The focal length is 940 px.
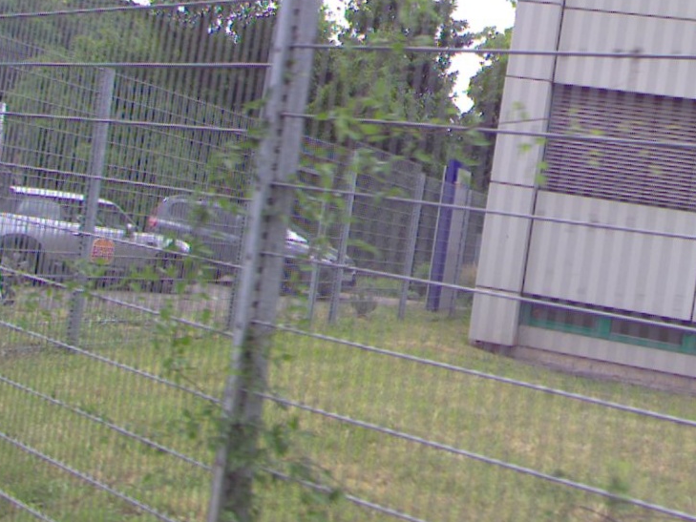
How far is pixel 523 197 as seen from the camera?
48.3 feet

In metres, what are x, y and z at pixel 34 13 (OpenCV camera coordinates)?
(-1.23, -0.96, 4.21)

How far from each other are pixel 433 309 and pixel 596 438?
10.4m

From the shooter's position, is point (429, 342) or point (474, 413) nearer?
point (474, 413)

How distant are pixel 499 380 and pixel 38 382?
527 centimetres

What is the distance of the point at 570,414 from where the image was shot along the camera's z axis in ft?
27.4

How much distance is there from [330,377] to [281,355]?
603 cm

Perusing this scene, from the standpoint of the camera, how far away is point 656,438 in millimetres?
7557

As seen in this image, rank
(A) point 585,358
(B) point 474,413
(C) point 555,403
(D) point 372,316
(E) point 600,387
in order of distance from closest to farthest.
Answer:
1. (B) point 474,413
2. (C) point 555,403
3. (E) point 600,387
4. (A) point 585,358
5. (D) point 372,316

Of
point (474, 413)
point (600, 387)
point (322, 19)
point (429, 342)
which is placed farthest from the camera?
point (429, 342)

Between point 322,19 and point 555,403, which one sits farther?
point 555,403

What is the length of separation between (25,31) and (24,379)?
3.68 m

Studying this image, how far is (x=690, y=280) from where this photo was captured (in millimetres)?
13657

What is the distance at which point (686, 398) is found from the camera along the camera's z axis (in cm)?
1244

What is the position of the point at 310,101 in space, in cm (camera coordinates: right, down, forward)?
(-10, -45, 287)

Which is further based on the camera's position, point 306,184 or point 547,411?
point 547,411

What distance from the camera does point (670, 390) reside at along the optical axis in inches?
534

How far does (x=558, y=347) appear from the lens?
1474 centimetres

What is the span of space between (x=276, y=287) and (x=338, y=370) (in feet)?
22.2

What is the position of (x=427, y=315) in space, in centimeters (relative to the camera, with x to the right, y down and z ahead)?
(159, 102, 1862)

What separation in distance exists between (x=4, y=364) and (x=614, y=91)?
9647mm

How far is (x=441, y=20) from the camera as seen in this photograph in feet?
8.24

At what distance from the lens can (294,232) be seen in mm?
2836
